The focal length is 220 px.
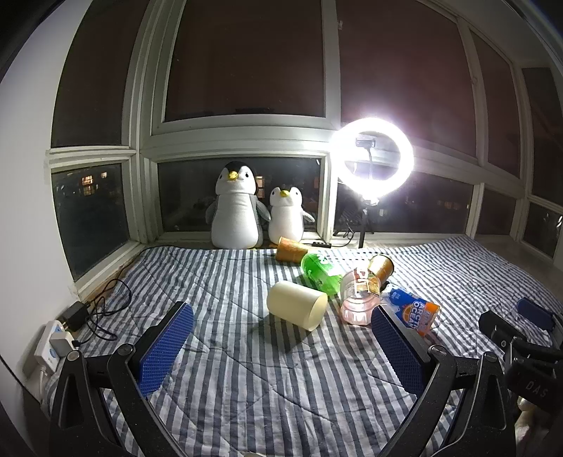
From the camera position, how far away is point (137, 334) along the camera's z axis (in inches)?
12.64

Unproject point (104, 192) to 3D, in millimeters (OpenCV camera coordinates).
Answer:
(-619, -162, 552)

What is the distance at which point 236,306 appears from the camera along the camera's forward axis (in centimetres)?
44.6

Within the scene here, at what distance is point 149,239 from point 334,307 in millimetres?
763

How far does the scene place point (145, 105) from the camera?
1.935 feet

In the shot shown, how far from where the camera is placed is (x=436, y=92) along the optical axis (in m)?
0.648

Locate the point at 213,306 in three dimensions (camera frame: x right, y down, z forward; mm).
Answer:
(-150, 146, 436)

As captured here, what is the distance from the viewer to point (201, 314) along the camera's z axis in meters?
0.409

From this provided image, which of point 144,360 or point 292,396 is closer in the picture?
point 144,360

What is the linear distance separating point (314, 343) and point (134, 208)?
31.12 inches

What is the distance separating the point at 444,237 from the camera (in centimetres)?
89.7

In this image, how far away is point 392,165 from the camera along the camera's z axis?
73.0cm

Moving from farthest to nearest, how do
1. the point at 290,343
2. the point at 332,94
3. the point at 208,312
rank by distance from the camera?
the point at 332,94 > the point at 208,312 > the point at 290,343

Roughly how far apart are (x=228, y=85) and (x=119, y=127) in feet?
1.460

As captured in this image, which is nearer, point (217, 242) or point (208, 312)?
point (208, 312)

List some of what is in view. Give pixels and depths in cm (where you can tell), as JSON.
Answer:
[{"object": "blue-orange bottle", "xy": [413, 309], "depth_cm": 34.6}, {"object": "lit ring light", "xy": [372, 158]}, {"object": "cream cup", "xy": [296, 304], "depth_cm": 37.0}, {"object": "green bottle", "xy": [321, 272], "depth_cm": 49.0}, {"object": "pink-based bottle", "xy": [358, 299], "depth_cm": 37.0}, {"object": "striped quilt", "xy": [246, 368], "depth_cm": 29.2}]

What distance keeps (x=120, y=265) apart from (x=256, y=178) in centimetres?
59.2

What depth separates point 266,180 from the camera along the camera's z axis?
79.6cm
